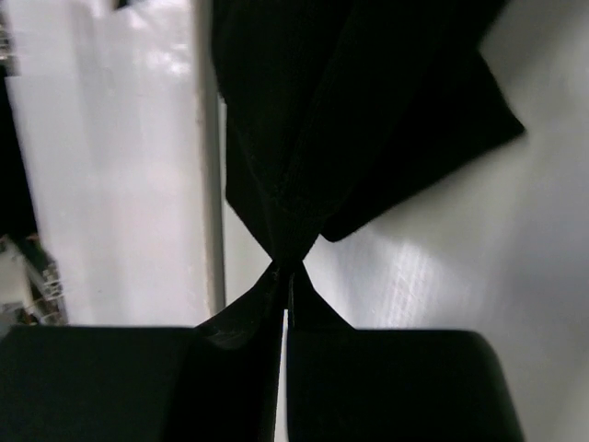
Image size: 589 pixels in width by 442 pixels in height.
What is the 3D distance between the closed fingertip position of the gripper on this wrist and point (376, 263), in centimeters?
4.5

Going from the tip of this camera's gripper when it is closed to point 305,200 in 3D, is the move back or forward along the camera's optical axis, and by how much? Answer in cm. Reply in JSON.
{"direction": "back", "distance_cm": 5.3}

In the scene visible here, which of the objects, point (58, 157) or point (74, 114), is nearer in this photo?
point (74, 114)

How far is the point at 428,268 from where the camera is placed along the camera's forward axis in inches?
5.96

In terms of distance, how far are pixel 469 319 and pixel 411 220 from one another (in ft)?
0.149

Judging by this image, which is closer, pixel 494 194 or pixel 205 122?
pixel 494 194

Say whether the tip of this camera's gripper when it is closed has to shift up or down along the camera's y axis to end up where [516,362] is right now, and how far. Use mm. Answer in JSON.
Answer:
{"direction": "down", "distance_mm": 35}

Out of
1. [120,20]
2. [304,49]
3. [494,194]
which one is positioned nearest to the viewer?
[304,49]

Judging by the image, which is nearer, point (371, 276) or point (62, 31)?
point (371, 276)

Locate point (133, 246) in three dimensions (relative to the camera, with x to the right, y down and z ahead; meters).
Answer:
(-0.170, 0.028, 0.361)

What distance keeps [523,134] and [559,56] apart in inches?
0.94

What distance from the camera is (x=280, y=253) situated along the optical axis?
120 millimetres

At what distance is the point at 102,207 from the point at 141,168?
5.21 inches

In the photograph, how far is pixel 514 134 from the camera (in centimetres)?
11.9

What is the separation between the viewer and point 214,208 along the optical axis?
25.0 centimetres

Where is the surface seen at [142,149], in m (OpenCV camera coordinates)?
(-0.134, -0.058, 0.301)

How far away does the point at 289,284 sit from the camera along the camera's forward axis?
112mm

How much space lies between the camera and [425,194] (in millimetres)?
145

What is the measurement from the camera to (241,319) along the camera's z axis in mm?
83

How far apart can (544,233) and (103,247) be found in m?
0.450

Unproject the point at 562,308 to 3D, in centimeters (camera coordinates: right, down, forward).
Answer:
(8.8, 3.0, 12.1)

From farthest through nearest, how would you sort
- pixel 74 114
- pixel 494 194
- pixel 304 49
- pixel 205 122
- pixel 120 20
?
pixel 74 114 > pixel 120 20 > pixel 205 122 > pixel 494 194 > pixel 304 49

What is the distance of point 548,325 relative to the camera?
125 mm

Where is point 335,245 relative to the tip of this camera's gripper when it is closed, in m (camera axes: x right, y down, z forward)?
(0.022, -0.005, 0.036)

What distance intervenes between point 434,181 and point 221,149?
5.68 inches

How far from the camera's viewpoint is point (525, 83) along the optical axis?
0.374ft

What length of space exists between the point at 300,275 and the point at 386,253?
2.39 inches
